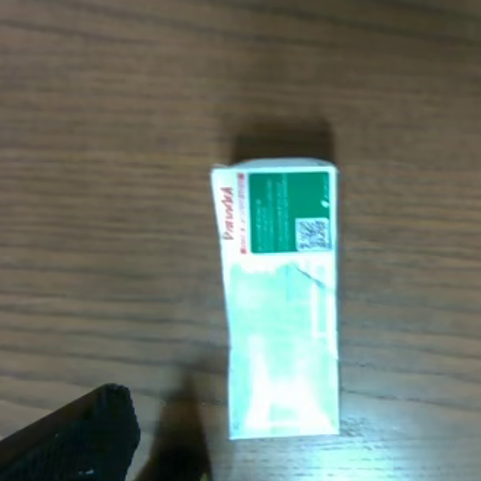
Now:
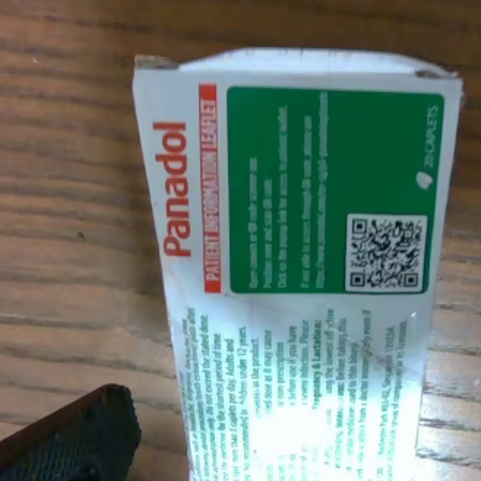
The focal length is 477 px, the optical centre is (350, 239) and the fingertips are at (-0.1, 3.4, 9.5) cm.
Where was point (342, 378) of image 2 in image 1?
[298, 290]
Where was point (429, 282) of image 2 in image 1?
[331, 245]
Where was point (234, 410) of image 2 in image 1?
[253, 308]
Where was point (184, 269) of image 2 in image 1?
[231, 245]
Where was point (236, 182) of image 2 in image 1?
[252, 208]
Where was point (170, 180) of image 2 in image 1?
[226, 209]
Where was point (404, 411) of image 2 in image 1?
[328, 306]
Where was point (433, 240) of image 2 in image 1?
[331, 228]
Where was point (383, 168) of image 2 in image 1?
[308, 200]
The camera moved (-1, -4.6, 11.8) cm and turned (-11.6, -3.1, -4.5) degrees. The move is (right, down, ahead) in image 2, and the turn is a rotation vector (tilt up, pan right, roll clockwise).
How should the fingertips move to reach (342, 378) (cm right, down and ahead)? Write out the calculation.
In image 1: (298, 290)
Lens distortion: small
Corrected for the turn = (298, 290) rotated by (11.6, 3.1, 4.5) degrees = (324, 190)
Shift in y = 190 - 378 = -188 px
Pixels from centre = 190 - 239 = -49 px
Depth = (focal length × move down - pixels from centre × move ahead) / shift = (477 × (-4.6) - (-49) × 11.8) / (-188) = (-2194.2 - (-578.2)) / (-188) = -1616 / (-188) = 8.6 cm
Right of the camera = (x - centre x) × depth / focal length = (342 - 350) × 8.6 / 477 = -0.1 cm
Down from the camera = (y - centre y) × depth / focal length = (378 - 239) × 8.6 / 477 = 2.5 cm
From the fingertips = (right, down, depth) - fingertips = (-0.1, 2.5, 8.6) - (-0.1, 3.4, 9.5) = (0.0, -0.9, -0.9) cm
Is that point where the fingertips would close? maybe
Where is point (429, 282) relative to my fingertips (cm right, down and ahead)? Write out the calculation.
In image 1: (331, 245)
Lens distortion: small
Corrected for the turn = (331, 245) rotated by (11.6, 3.1, 4.5) degrees = (360, 147)
Shift in y = 147 - 282 = -135 px
Pixels from centre = 147 - 239 = -92 px
Depth = (focal length × move down - pixels from centre × move ahead) / shift = (477 × (-4.6) - (-92) × 11.8) / (-135) = (-2194.2 - (-1085.6)) / (-135) = -1108.6 / (-135) = 8.2 cm
Right of the camera = (x - centre x) × depth / focal length = (429 - 350) × 8.2 / 477 = 1.4 cm
Down from the camera = (y - centre y) × depth / focal length = (282 - 239) × 8.2 / 477 = 0.7 cm
From the fingertips = (right, down, depth) - fingertips = (1.4, 0.7, 8.2) - (-0.1, 3.4, 9.5) = (1.5, -2.7, -1.3) cm
Is that point where the fingertips would close? no
